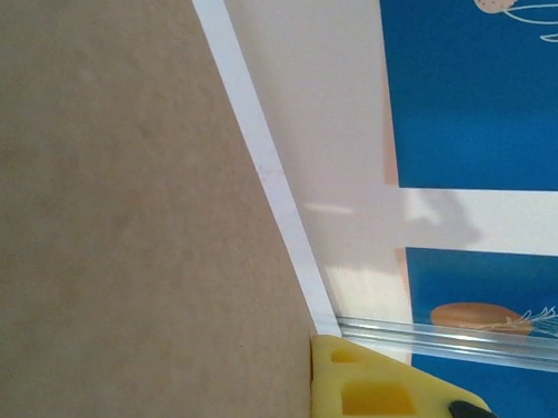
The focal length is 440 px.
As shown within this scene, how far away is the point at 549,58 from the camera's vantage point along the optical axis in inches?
13.35

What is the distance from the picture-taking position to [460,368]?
755 mm

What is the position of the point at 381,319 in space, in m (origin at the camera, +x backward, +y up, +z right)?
(-0.803, -0.203, 0.190)

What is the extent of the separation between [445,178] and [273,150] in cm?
19.3

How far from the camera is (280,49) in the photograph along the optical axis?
0.401 m

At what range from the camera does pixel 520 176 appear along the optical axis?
0.446 metres

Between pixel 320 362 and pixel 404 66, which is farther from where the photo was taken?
pixel 404 66

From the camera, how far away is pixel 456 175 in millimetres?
469

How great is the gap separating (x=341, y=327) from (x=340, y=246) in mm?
257

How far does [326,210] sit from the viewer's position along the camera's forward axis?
0.582 m

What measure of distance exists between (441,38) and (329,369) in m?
0.349

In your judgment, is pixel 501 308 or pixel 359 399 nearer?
pixel 359 399

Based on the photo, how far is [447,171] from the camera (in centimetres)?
46.8

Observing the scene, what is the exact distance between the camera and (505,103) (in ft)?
1.257

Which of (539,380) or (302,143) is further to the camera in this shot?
(539,380)

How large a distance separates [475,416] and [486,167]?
17.33 inches

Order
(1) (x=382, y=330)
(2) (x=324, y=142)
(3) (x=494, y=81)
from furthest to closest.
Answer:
(1) (x=382, y=330) > (2) (x=324, y=142) > (3) (x=494, y=81)

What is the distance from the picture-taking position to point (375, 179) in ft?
1.667

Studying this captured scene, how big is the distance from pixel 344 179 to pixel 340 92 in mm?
128

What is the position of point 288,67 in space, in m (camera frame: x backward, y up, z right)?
(-0.415, 0.136, 0.009)

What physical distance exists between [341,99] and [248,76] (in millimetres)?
94

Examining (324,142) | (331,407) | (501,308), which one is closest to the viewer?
(331,407)

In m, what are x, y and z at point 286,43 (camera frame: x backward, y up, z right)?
(-0.395, 0.151, 0.007)
